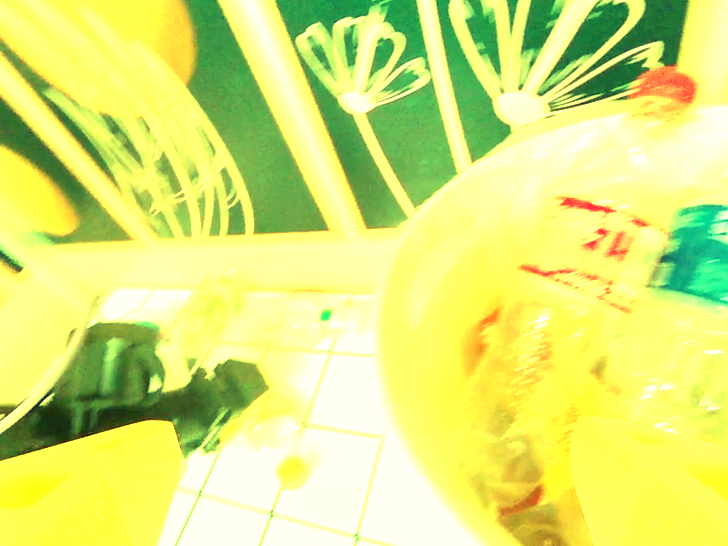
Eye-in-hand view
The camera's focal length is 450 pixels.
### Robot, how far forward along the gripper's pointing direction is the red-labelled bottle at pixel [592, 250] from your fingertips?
About 13.4 cm, forward only.

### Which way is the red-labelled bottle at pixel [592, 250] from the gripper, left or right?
Right.

